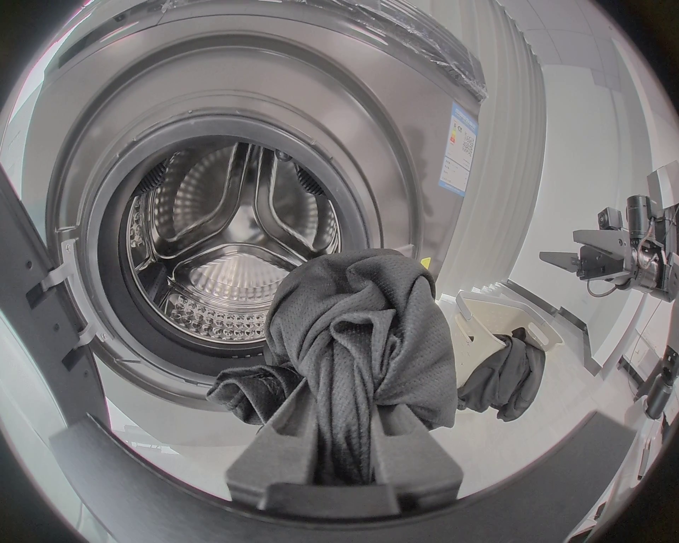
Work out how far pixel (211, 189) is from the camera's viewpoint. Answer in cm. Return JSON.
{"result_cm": 34.1}
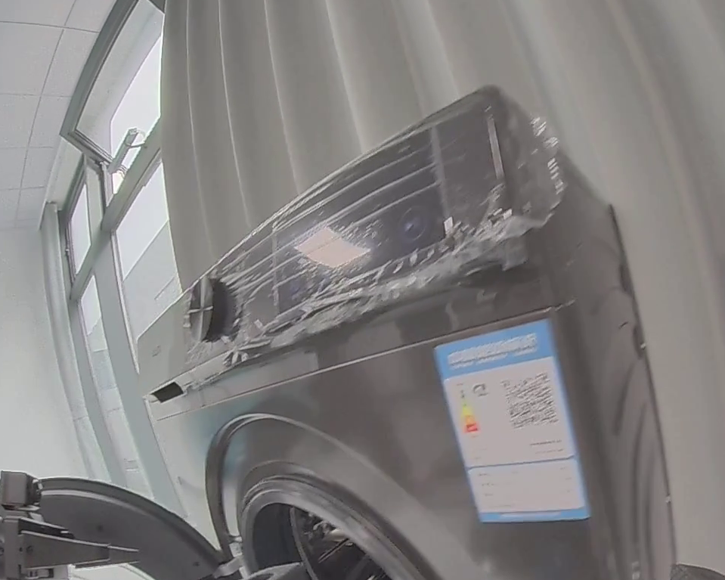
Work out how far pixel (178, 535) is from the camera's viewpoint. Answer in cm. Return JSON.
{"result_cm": 43.6}
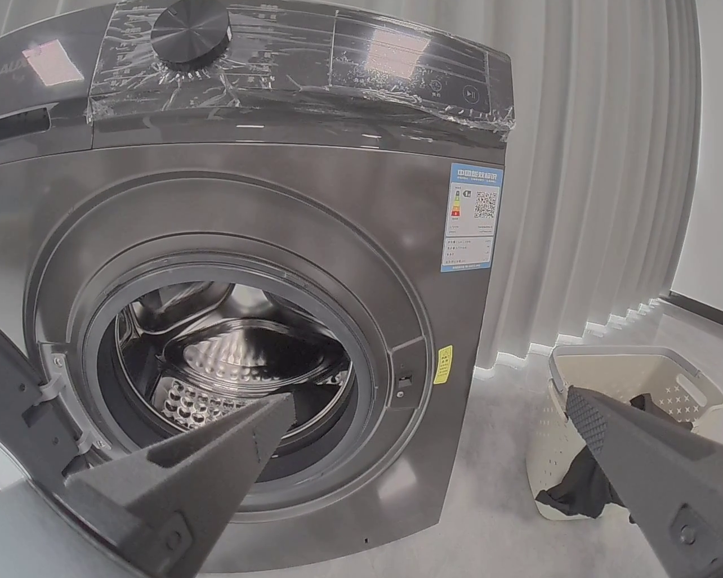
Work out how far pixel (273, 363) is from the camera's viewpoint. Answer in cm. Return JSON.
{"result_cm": 67.5}
